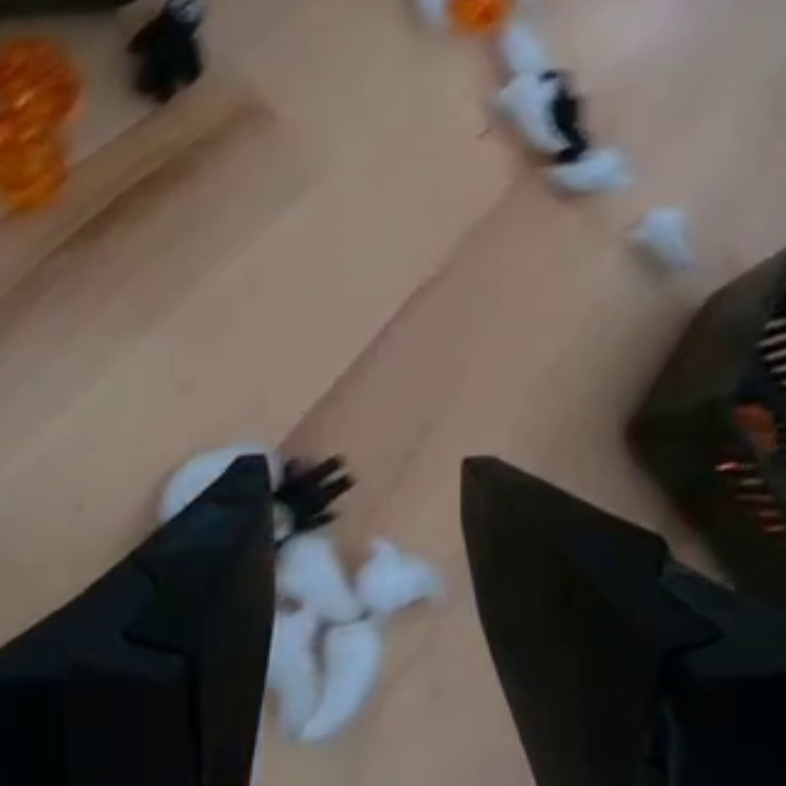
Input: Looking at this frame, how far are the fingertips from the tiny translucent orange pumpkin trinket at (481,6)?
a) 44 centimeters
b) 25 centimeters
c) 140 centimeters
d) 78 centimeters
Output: b
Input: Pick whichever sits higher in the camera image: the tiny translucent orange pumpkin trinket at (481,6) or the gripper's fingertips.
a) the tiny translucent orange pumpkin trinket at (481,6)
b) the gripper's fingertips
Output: a
